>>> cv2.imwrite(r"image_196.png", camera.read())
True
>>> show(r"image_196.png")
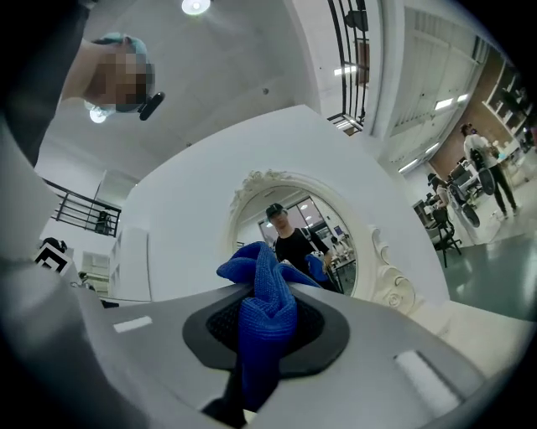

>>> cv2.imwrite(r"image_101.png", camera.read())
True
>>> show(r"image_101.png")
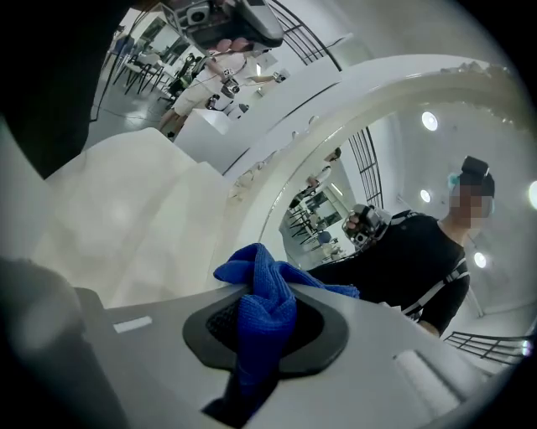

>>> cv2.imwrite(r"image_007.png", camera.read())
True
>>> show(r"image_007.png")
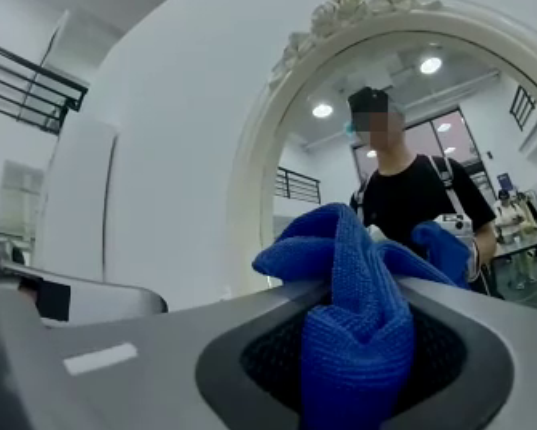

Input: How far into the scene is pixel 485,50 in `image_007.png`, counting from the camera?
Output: approximately 172 mm
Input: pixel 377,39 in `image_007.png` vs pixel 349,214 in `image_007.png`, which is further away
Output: pixel 377,39 in `image_007.png`
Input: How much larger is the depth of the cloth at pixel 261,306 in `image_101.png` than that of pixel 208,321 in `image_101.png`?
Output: approximately 22 mm
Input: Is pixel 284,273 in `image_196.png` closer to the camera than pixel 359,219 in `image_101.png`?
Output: yes
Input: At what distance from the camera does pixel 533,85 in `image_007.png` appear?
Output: approximately 138 mm
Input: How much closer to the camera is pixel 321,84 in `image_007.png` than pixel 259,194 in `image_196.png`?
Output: 185 mm
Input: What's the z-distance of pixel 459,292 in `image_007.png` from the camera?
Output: approximately 74 mm
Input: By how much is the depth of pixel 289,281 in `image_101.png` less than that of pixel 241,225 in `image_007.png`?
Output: 303 mm
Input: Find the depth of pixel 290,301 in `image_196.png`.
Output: approximately 71 mm
